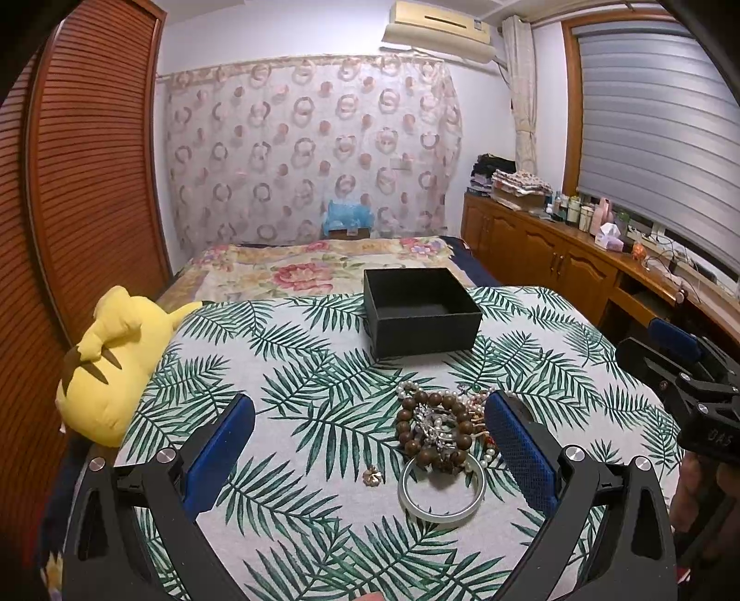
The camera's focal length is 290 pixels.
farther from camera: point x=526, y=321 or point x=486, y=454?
Point x=526, y=321.
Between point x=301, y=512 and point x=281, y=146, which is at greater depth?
Point x=281, y=146.
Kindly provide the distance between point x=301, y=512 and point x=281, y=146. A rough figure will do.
About 2177 mm.
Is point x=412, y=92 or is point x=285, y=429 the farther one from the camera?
Point x=412, y=92.
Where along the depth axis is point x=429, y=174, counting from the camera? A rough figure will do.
About 2027 mm.
